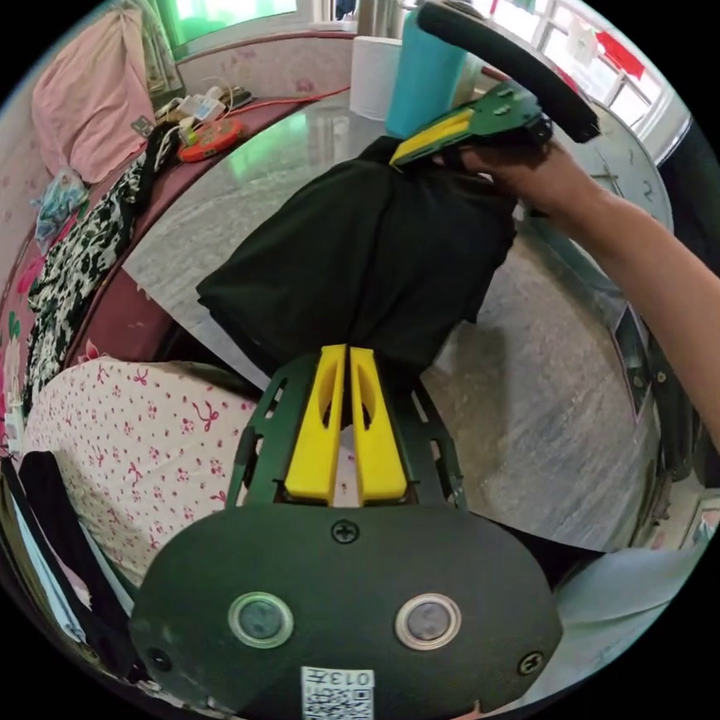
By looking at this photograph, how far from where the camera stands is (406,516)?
2.00 inches

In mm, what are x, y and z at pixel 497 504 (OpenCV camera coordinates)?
(131, 136, 174)

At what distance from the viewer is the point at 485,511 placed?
170 mm

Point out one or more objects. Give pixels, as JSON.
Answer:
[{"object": "flowered bed", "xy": [153, 436]}, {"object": "black short sleeve", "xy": [360, 252]}, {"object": "stacked clothes", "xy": [38, 518]}]

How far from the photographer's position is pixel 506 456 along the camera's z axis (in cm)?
17.6

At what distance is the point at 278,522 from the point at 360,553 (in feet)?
0.069

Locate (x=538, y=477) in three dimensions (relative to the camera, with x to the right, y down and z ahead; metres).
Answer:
(0.192, 0.126, 0.190)

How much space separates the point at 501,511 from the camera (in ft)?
0.573

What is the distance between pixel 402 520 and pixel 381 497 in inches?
0.54

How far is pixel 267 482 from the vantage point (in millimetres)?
61

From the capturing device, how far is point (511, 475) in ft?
0.586

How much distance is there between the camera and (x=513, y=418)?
0.177 m

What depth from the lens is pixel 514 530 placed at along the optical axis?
0.174 meters

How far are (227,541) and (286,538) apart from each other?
0.050 feet
